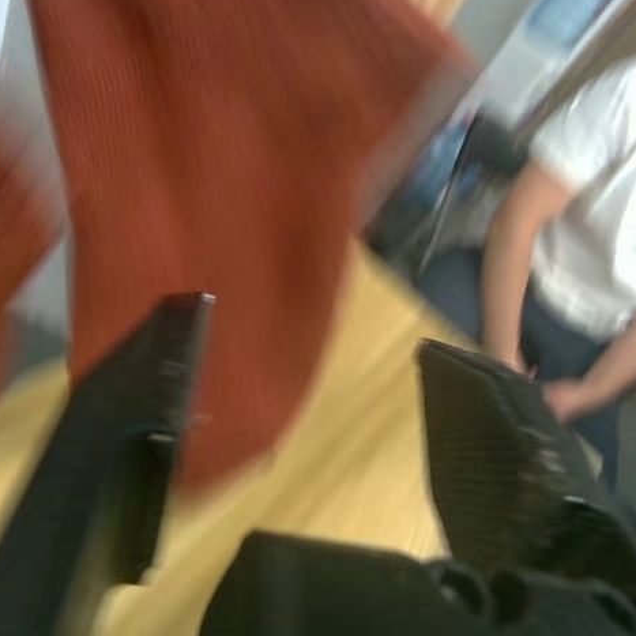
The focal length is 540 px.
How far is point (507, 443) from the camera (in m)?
0.07
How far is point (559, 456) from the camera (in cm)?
6.6
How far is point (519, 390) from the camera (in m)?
0.08
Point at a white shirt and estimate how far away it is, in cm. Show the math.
Location: (629, 142)
Endpoints: (622, 64), (622, 331)
Apparent span = 331 - 64 = 267 px
True span ≈ 41.5 cm
Distance = focal length · true span / apparent span = 540 · 41.5 / 267 = 83.9 cm
